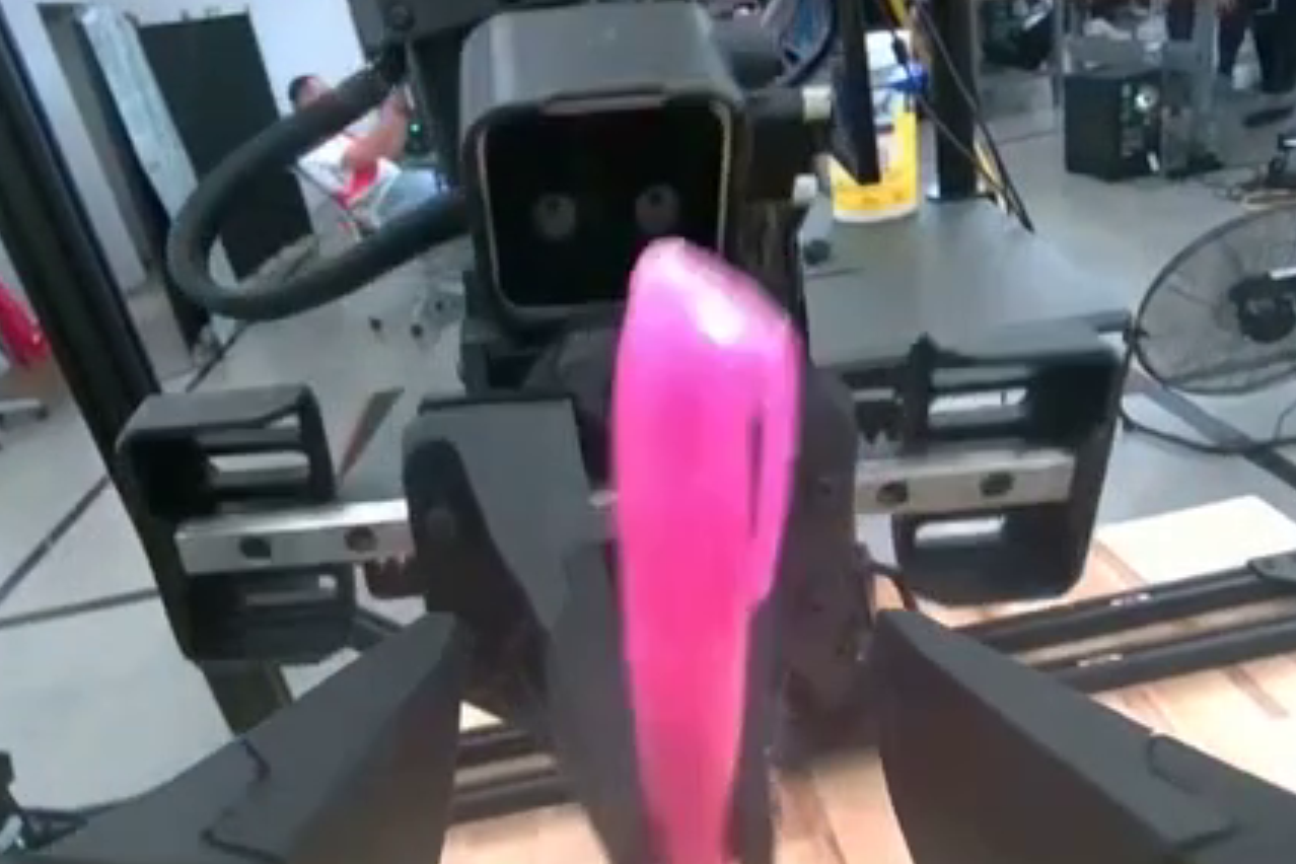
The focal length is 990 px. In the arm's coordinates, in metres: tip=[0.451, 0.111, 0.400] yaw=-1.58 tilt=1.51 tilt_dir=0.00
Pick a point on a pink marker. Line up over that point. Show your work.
Pink marker: at (704, 357)
Going straight down, the gripper lands at: (697, 764)
Offset right in the image ~ 0.008 m
Offset up in the image ~ -0.009 m (measured in the arm's xy plane; from this camera angle, the point appears above the landing spot)
Image right, in the arm's axes = (cos(yaw), sin(yaw)) = (cos(-1.58), sin(-1.58)) = (-0.009, -1.000)
Image up, in the arm's axes = (-sin(yaw), cos(yaw)) = (1.000, -0.009)
Move = offset right * image right + offset up * image up = 0.008 * (-0.009, -1.000) + (-0.009) * (1.000, -0.009) = (-0.009, -0.008) m
Goal = tip + move = (0.451, 0.111) + (-0.009, -0.008) = (0.442, 0.103) m
Length of the move = sqrt((-0.009)**2 + (-0.008)**2) = 0.012 m
Lined up before moving (within 0.02 m)? 0.012 < 0.02, so yes
